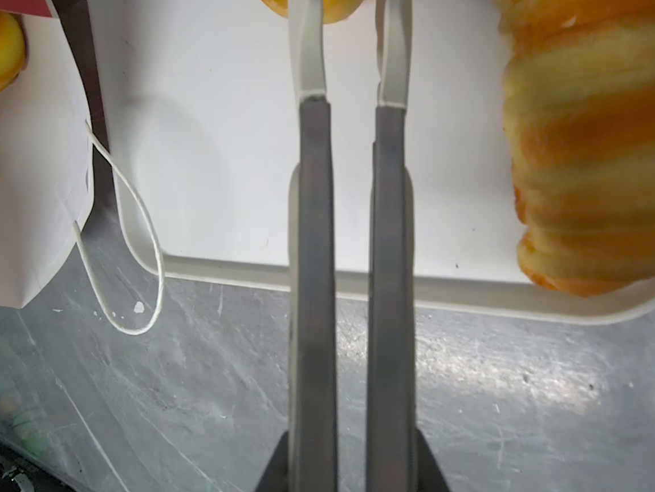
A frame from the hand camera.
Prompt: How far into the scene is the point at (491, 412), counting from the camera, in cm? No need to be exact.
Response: That's 17 cm.

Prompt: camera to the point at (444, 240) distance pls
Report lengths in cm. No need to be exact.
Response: Roughly 17 cm.

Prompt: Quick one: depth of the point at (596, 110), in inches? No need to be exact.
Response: Roughly 4 in from the viewpoint.

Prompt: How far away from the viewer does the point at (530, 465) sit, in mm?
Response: The point at (530, 465) sits about 170 mm away.

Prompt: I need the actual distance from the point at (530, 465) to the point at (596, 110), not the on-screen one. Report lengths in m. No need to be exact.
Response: Somewhere around 0.14 m.

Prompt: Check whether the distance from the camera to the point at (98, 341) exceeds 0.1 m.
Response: Yes.

